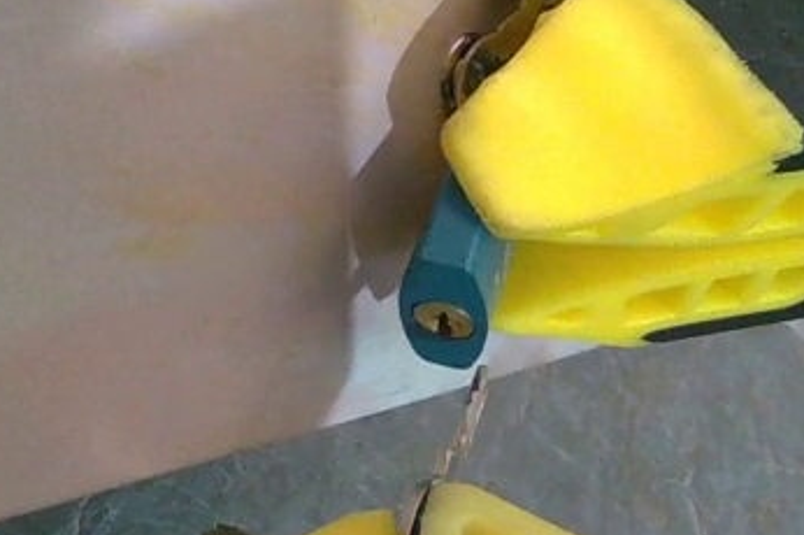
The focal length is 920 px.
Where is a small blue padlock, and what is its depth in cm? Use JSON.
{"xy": [444, 291], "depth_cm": 11.0}
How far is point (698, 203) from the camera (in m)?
0.11
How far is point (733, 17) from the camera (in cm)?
11.3
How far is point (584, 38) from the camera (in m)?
0.11
